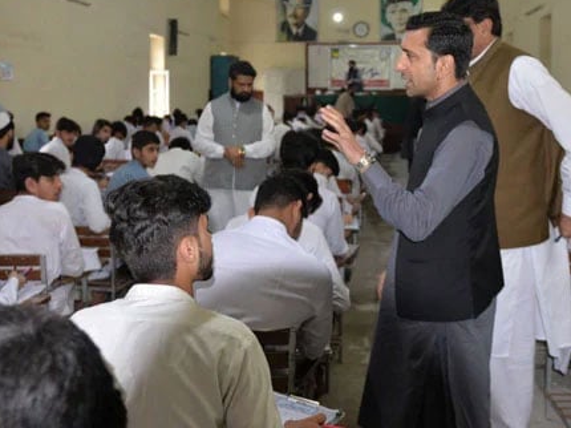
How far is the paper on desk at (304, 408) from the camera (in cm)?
191.8
